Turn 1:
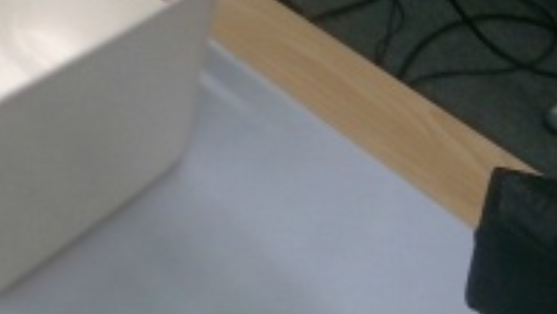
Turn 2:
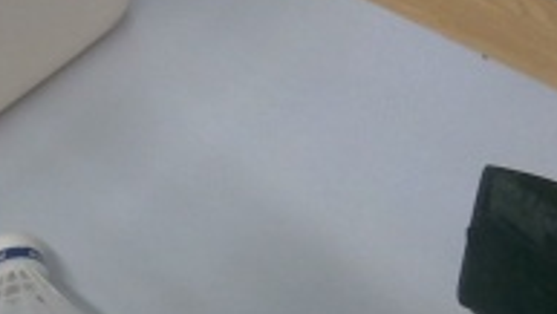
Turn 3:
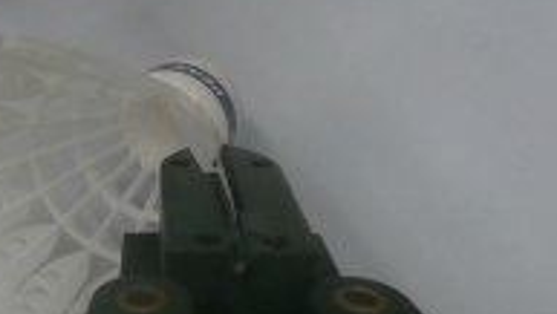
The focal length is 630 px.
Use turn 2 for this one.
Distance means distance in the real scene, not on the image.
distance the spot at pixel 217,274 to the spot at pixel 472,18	23.7 cm
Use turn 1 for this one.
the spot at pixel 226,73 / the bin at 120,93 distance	18.8 cm
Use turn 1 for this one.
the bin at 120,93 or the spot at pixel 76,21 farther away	the spot at pixel 76,21
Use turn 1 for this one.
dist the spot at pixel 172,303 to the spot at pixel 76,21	19.6 cm
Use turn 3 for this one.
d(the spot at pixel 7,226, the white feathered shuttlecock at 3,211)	0.3 cm
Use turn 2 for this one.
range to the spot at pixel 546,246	8.3 cm
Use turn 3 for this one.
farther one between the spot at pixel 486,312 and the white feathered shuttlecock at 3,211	the spot at pixel 486,312
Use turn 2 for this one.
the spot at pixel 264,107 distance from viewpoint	31.1 cm
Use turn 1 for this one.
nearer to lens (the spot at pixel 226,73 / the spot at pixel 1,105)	the spot at pixel 1,105
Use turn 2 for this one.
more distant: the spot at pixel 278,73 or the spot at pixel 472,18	the spot at pixel 472,18
